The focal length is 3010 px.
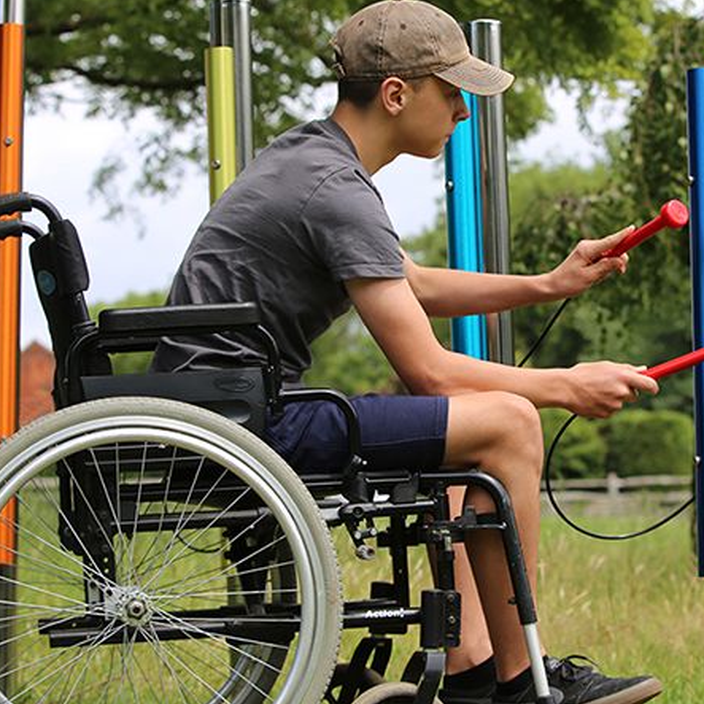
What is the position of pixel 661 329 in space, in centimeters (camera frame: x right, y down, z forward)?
(529, -38, 5133)

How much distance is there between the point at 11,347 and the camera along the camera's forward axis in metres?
6.53

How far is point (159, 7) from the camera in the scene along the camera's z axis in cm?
1801

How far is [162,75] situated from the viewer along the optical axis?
1955 cm

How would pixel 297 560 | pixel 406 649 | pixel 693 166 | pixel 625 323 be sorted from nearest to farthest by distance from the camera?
1. pixel 297 560
2. pixel 693 166
3. pixel 406 649
4. pixel 625 323

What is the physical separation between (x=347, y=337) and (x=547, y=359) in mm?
8487

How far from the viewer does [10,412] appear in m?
6.54

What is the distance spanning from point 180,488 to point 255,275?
1.42 feet

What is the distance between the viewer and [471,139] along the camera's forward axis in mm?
6868

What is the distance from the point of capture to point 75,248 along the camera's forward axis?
4916 millimetres

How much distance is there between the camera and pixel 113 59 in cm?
1959

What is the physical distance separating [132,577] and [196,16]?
45.7ft

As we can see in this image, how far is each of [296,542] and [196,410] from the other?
0.83ft

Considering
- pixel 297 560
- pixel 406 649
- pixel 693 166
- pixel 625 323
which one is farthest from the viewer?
pixel 625 323

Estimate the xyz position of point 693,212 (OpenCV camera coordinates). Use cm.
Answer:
(64, -26, 560)

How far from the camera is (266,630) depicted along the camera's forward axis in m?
4.66

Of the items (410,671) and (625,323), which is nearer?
(410,671)

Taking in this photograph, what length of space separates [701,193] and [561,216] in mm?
10088

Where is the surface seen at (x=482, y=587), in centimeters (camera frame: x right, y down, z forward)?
(22, 39, 499)

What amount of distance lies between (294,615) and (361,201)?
678mm

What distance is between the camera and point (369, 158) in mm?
5271

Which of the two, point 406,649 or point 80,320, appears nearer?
point 80,320
